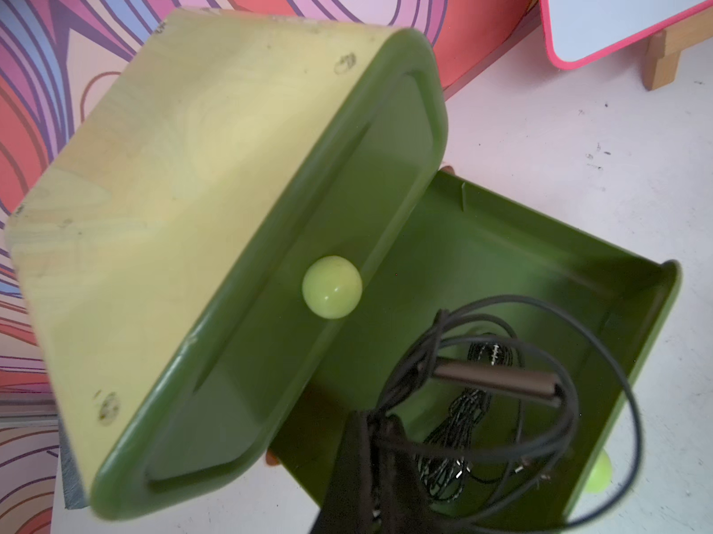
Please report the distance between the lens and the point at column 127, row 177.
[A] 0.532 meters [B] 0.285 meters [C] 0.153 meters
C
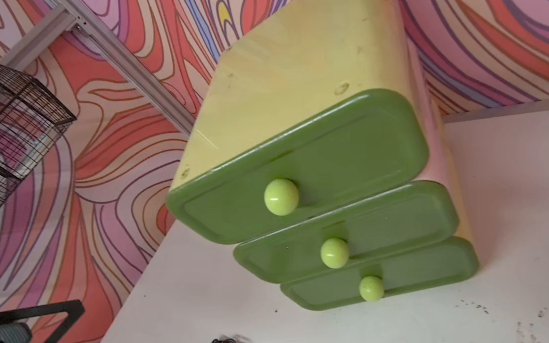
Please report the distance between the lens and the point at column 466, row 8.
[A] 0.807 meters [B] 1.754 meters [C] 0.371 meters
C
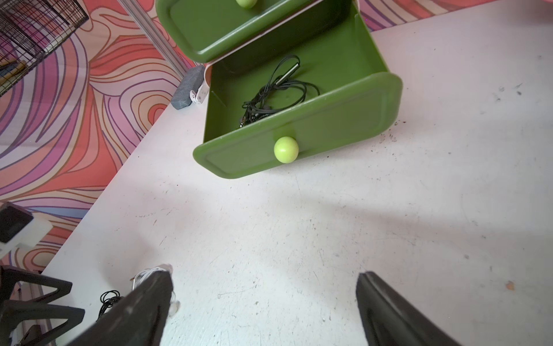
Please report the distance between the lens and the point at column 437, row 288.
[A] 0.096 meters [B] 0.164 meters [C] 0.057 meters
B
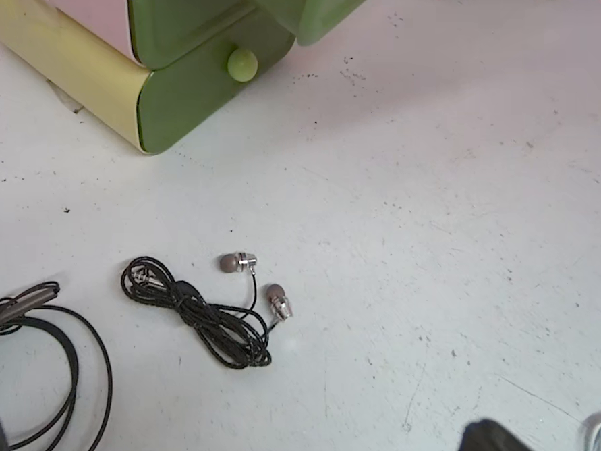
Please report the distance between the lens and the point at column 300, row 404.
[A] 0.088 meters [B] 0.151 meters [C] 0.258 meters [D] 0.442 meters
C
